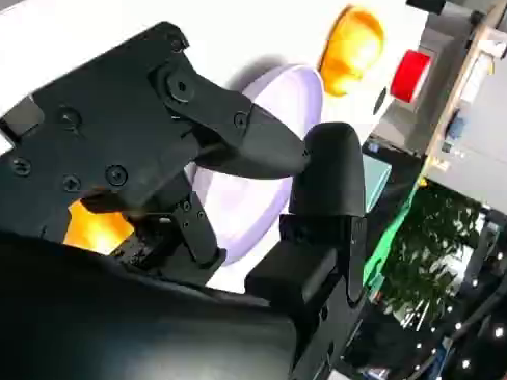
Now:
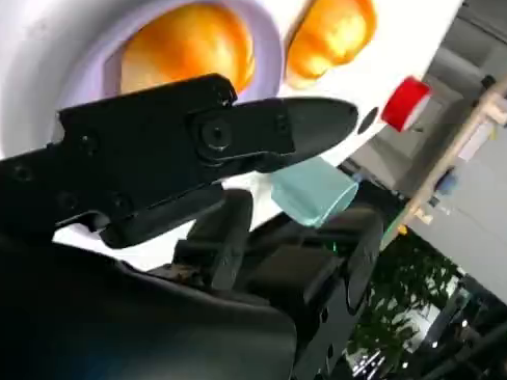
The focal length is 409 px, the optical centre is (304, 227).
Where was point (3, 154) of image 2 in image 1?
hidden
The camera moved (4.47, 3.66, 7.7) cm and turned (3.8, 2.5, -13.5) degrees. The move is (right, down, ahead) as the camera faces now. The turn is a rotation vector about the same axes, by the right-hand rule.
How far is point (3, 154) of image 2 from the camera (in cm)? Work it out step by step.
Same point in image 1: hidden, so can't triangulate
Depth ≈ 21.3 cm
